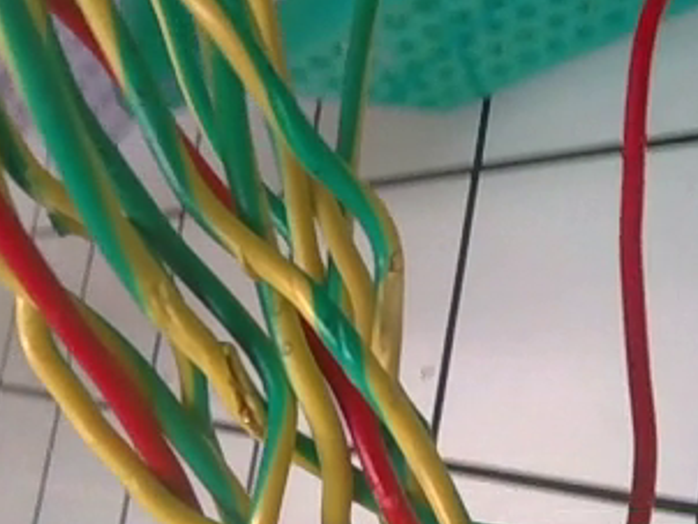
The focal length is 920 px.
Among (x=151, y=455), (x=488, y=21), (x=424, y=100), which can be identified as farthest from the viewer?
(x=424, y=100)

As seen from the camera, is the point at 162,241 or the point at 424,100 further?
the point at 424,100

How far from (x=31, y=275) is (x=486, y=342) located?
0.215 m

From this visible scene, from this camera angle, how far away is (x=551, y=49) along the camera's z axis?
0.885 feet

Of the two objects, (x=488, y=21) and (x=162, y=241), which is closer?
(x=162, y=241)

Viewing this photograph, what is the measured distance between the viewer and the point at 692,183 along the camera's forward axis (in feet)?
0.796

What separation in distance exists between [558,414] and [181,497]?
0.184 m

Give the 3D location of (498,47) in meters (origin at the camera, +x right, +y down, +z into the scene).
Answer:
(0.044, -0.062, 0.266)

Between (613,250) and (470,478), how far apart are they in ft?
0.272

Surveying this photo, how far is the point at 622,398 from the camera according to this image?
0.242 metres

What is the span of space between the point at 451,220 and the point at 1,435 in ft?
1.269

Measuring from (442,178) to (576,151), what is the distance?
0.190 feet

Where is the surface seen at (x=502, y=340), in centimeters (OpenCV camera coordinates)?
(4.8, 2.5, 28.2)

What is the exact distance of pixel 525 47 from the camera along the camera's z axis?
10.54 inches

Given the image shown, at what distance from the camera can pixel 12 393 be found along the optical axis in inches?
22.93

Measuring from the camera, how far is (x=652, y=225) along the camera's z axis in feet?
0.816

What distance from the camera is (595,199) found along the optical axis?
267 mm

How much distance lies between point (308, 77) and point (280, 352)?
0.168 m

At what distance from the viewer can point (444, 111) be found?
0.325 metres

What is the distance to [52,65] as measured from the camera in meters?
0.083

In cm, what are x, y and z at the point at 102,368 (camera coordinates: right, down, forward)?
(-2.3, 1.0, 8.8)

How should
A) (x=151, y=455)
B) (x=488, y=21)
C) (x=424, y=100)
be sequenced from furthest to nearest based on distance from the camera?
(x=424, y=100) → (x=488, y=21) → (x=151, y=455)
